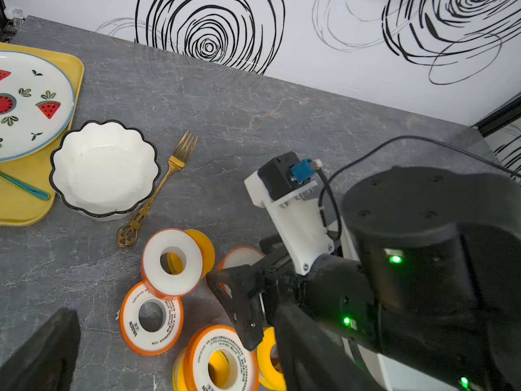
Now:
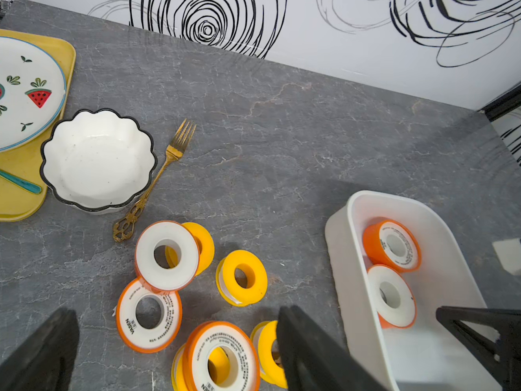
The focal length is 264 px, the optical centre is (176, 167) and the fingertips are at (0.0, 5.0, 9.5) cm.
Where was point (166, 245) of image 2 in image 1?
[171, 251]
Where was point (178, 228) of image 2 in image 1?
[183, 236]
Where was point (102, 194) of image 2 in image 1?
[107, 202]
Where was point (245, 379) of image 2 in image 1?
[244, 381]
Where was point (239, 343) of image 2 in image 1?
[239, 346]
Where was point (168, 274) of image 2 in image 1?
[173, 279]
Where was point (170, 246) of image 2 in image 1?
[175, 253]
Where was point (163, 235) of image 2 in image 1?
[169, 242]
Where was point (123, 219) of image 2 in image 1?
[127, 226]
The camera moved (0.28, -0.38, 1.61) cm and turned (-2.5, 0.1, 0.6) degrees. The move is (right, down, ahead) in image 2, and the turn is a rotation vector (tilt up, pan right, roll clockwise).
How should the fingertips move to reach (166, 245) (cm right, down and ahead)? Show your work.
Match in image 1: (171, 251)
Lens distortion: small
With the camera's turn undone = (171, 251) rotated by (2.5, -0.1, -0.6) degrees = (171, 239)
Shift in y = 239 - 245 = -6 px, too small to triangulate
Depth ≈ 30.9 cm
Right of the camera ≈ -1.1 cm
Down from the camera ≈ 8.4 cm
Offset = (right, down, depth) - fingertips = (-1.1, 8.4, 30.9) - (0.0, 5.0, 9.5) = (-1.1, 3.4, 21.4) cm
Would closing now pinch that exact spot? no
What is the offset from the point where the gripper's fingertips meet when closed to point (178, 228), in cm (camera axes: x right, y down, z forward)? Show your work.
Match in image 1: (183, 236)
Lens distortion: small
With the camera's turn undone = (183, 236) rotated by (2.5, -0.1, -0.6) degrees = (183, 224)
Shift in x = 183 - 178 = 5 px, too small to triangulate
Depth ≈ 30.2 cm
Right of the camera ≈ 0.3 cm
Down from the camera ≈ 6.5 cm
Offset = (right, down, depth) - fingertips = (0.3, 6.5, 30.2) - (0.0, 5.0, 9.5) = (0.3, 1.5, 20.7) cm
Would closing now pinch that exact spot? no
